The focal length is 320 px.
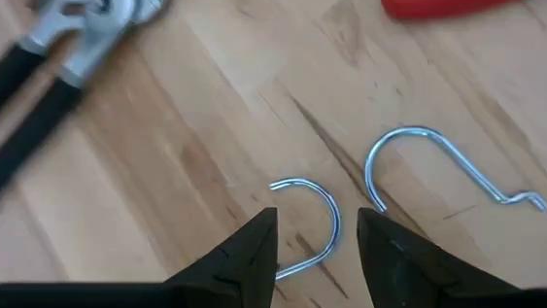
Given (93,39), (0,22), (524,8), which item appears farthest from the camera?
(0,22)

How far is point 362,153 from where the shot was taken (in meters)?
0.14

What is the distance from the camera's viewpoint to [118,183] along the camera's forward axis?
0.17 meters

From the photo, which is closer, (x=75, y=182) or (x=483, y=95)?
(x=483, y=95)

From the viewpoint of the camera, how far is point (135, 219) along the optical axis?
163mm

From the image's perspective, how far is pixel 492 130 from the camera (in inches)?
5.13

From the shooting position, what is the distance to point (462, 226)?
0.13 meters

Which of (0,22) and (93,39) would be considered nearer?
(93,39)

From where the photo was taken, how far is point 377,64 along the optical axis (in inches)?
5.66

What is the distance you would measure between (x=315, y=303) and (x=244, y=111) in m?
0.10

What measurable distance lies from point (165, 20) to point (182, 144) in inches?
2.65

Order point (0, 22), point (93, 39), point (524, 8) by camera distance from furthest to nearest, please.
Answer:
point (0, 22) → point (93, 39) → point (524, 8)

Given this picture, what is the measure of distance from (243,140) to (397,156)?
0.07 m

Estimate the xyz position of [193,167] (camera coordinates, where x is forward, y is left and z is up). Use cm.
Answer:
(15.9, 4.0, -0.7)

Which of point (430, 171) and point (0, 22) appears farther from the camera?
point (0, 22)

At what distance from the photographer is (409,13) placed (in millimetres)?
134

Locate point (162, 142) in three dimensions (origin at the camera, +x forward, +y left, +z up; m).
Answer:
(0.164, 0.057, 0.006)

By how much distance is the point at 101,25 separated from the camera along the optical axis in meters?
0.17

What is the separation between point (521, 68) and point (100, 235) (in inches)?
8.56

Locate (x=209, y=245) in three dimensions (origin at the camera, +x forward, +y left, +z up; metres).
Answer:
(0.153, 0.031, -0.045)

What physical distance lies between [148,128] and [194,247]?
6.6cm

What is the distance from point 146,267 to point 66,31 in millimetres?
136

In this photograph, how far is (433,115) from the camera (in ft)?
0.45
